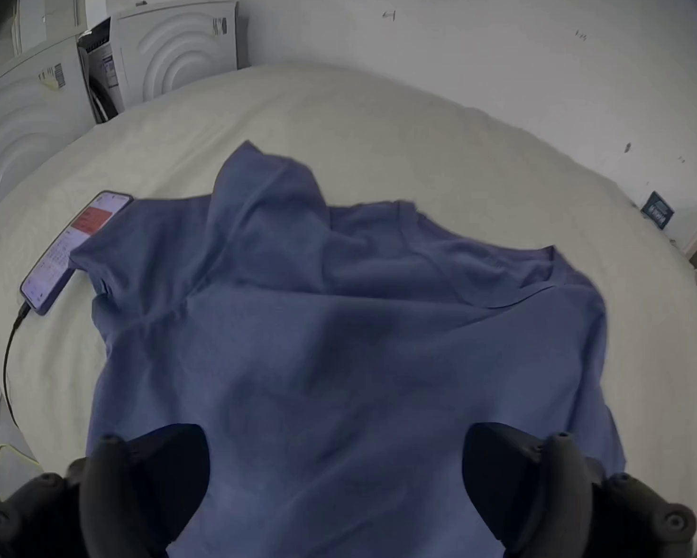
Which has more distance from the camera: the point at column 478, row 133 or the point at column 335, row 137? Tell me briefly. The more distant is the point at column 478, row 133.
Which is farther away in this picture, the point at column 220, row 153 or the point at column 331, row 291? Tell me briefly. The point at column 220, row 153 is the farther one.
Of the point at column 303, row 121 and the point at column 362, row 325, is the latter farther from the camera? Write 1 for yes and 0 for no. 0
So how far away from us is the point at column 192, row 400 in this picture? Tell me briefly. I'd say 0.125 meters.
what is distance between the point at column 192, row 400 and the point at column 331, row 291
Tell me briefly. Just about 0.110 meters.
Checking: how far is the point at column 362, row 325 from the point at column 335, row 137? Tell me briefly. Estimated: 0.287 meters.
